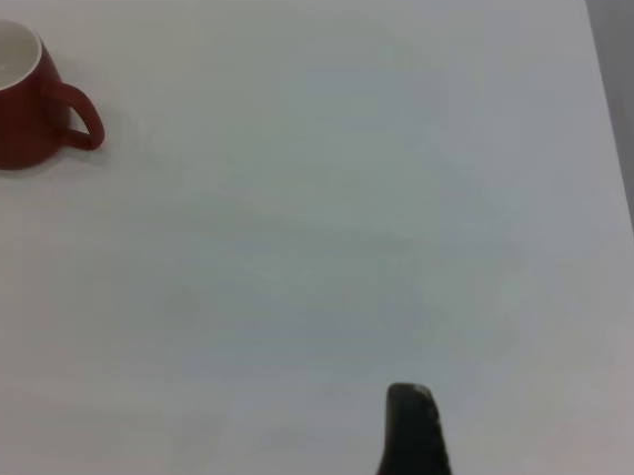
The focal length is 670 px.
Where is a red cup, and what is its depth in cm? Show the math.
Location: (11, 101)
Opposite edges: (27, 28), (27, 167)
Span in the image = 167 - 28 = 139 px
True span ~ 10.7 cm
Depth = focal length * true span / span in the image = 670 * 10.7 / 139 = 51.6 cm
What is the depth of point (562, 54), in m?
0.675
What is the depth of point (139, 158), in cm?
57.1
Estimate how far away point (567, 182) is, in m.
0.593
